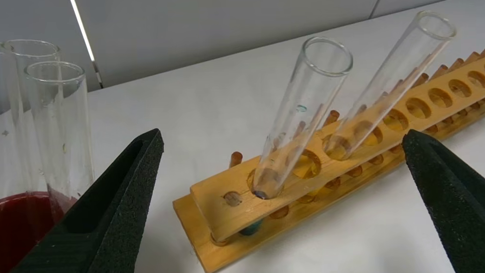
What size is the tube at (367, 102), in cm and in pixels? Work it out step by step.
Physical size ≈ 10.1 cm
Opposite edges: (325, 152), (442, 17)
Size in the image = sqrt((442 - 325)^2 + (152 - 17)^2) = 179 px
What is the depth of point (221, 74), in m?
0.367
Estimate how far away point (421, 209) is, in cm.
29.9
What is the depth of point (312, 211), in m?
0.268
